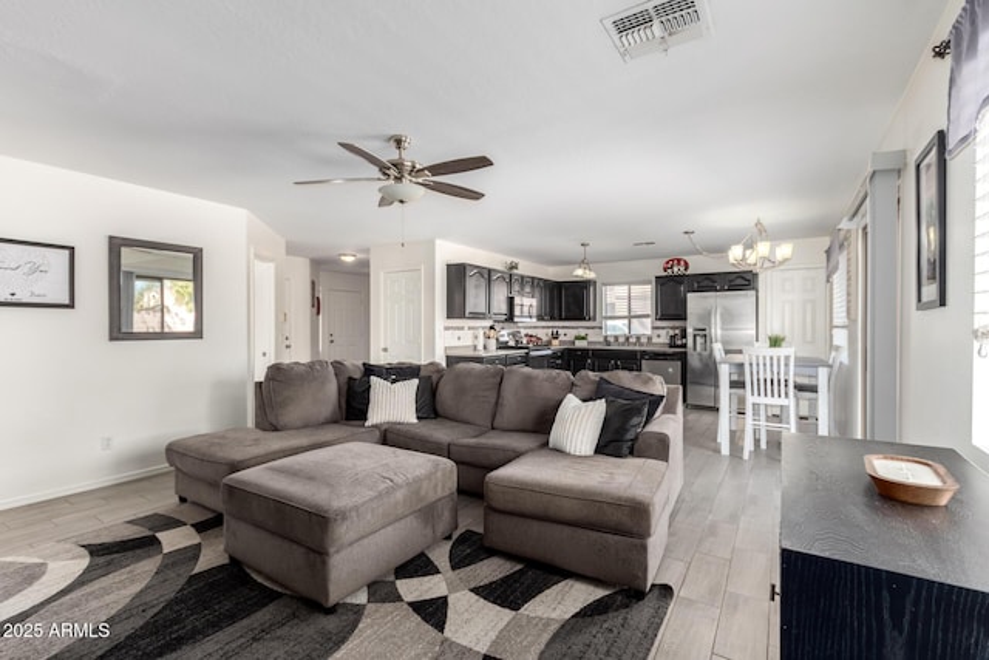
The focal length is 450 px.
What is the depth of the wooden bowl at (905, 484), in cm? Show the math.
Edges: (865, 471), (959, 486)
Actual span ≈ 22.9 cm
Apparent span = √((959 - 865)² + (486 - 471)²) = 95 px
Depth = focal length × actual span / apparent span = 450 × 22.9 / 95 = 108.5 cm
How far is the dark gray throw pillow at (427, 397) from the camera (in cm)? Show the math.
Edges: (424, 375), (426, 419)
Actual span ≈ 37.2 cm
Apparent span = √((426 - 424)² + (419 - 375)²) = 44 px
Depth = focal length × actual span / apparent span = 450 × 37.2 / 44 = 380.5 cm
